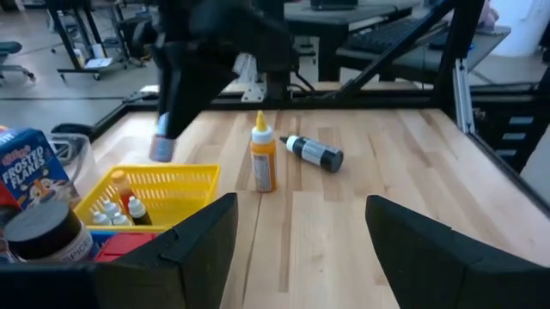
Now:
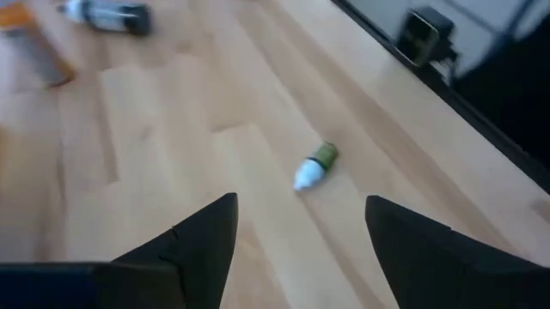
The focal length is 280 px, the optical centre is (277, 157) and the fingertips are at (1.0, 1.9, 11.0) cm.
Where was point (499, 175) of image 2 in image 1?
out of view
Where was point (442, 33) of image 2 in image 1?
out of view
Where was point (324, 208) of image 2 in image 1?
out of view
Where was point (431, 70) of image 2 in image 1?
out of view
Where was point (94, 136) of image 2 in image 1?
[277, 244]
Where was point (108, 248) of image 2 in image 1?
out of view
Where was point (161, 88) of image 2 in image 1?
[337, 222]
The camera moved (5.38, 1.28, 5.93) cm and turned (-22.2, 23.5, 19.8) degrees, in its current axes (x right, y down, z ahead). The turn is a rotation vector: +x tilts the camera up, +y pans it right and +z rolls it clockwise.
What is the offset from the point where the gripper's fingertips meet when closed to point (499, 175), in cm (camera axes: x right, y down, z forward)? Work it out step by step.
Same point in image 1: out of view, so can't triangulate
Depth by eye ≈ 24.1 cm
Right of the camera ≈ 19.4 cm
Down from the camera ≈ 1.6 cm
From the fingertips = (right, down, depth) - fingertips = (19.4, 1.6, 24.1) - (1.0, 1.9, 11.0) = (18.4, -0.3, 13.1) cm
Is that point where the fingertips would close? no
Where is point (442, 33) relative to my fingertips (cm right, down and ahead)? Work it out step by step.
Same point in image 1: out of view, so can't triangulate
Depth by eye ≈ 26.6 cm
Right of the camera ≈ 15.9 cm
Down from the camera ≈ -12.0 cm
From the fingertips = (right, down, depth) - fingertips = (15.9, -12.0, 26.6) - (1.0, 1.9, 11.0) = (14.9, -13.9, 15.6) cm
Is that point where the fingertips would close? no
